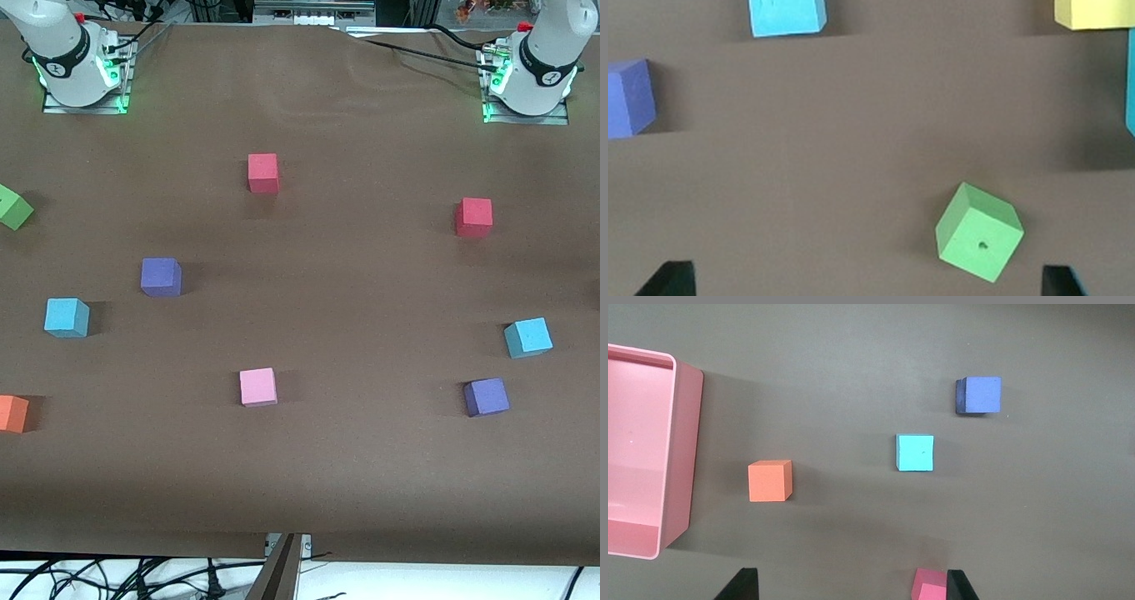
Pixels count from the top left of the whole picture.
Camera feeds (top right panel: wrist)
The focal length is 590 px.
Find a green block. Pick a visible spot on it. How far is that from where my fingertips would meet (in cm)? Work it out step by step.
Where the fingertips would meet: at (873, 278), depth ~ 16.4 cm
Green block: at (978, 233), depth ~ 55.1 cm
Forward = object depth - fingertip depth = 55.1 - 16.4 = 38.7 cm
Right of the fingertips ~ 7.3 cm
Down from the fingertips ~ 9.8 cm
Straight-line distance = sqrt(forward**2 + right**2 + down**2) = sqrt(38.7**2 + 7.3**2 + 9.8**2) = 40.6 cm
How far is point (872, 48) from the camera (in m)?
0.575
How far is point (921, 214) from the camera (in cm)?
61.3
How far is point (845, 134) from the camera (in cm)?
59.3
